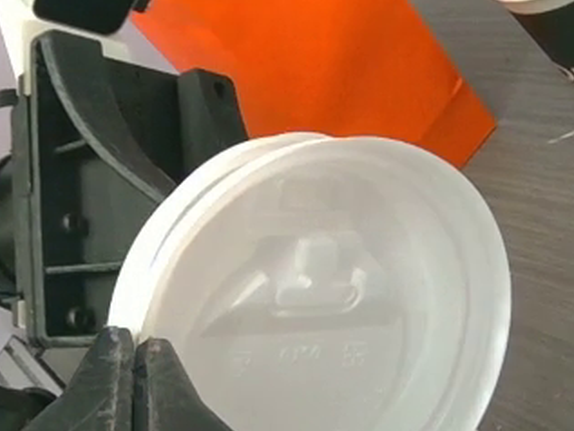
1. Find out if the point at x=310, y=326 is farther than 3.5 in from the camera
Yes
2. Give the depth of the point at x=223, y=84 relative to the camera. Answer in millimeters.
That's 297 mm.
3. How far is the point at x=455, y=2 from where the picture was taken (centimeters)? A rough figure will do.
74 cm, roughly.
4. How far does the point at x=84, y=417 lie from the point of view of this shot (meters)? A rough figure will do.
0.09 m or so.
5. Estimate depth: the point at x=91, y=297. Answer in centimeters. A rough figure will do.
Somewhere near 24 cm.
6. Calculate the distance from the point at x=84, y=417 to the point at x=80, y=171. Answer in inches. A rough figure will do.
~6 in
